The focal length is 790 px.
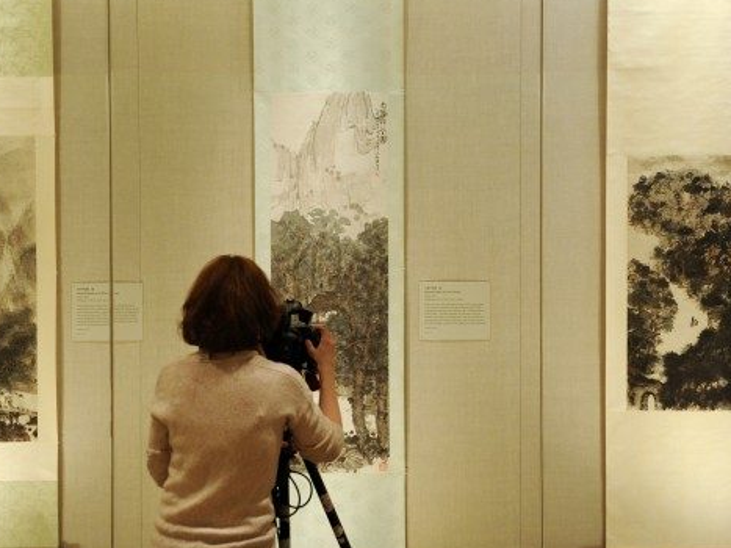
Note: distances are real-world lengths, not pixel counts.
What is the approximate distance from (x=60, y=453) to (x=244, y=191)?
119cm

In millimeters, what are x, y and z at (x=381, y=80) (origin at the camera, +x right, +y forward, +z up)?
(56, 2874, 702)

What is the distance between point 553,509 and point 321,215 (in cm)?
138

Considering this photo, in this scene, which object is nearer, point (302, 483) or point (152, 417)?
point (152, 417)

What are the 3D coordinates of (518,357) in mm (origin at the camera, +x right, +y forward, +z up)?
(560, 2897, -307)

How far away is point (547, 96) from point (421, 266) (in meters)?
0.77

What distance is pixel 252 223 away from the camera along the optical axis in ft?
9.40

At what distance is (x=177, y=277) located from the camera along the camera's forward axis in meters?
2.87

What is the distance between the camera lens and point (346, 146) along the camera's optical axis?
2864mm

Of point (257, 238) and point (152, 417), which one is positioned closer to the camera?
point (152, 417)

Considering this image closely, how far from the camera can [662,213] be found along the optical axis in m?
2.91

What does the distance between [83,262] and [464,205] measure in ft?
4.65

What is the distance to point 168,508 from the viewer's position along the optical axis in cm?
176

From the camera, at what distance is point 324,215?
9.40ft

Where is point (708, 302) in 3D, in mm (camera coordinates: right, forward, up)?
(1246, 2914, -106)

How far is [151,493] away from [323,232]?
1.16 m

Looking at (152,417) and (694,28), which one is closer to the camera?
(152,417)

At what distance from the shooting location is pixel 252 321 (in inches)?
69.0

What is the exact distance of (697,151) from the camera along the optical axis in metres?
2.91

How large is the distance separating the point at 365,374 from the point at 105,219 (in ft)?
3.66

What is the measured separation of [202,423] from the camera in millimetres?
1711
